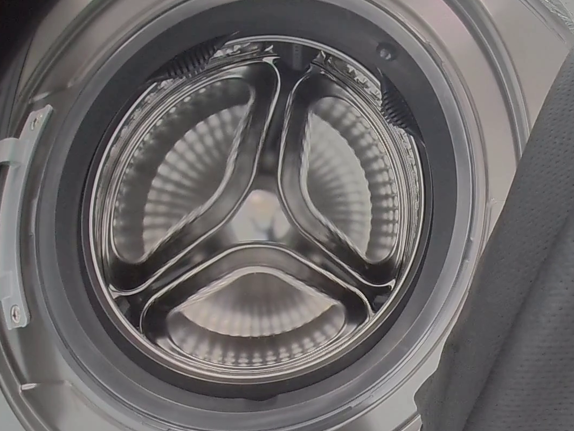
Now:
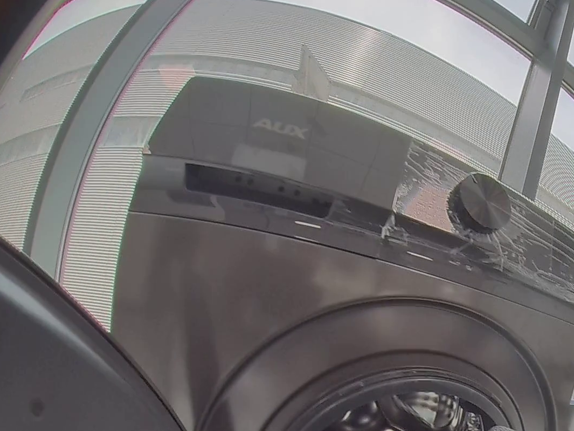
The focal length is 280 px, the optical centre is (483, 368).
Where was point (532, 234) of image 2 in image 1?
out of view
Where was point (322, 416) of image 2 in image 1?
moved
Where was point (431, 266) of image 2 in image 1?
out of view
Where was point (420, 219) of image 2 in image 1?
out of view
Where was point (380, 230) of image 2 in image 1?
out of view
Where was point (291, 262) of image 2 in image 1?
out of view
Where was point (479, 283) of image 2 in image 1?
out of view
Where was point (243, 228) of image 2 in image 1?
out of view
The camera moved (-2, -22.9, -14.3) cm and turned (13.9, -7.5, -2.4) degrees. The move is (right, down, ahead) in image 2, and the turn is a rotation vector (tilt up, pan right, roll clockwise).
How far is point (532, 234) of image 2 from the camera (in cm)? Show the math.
Same point in image 1: out of view, so can't triangulate
Depth: about 29.6 cm
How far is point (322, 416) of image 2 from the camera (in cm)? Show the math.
Same point in image 1: it moved, so can't triangulate
Depth: about 22.4 cm
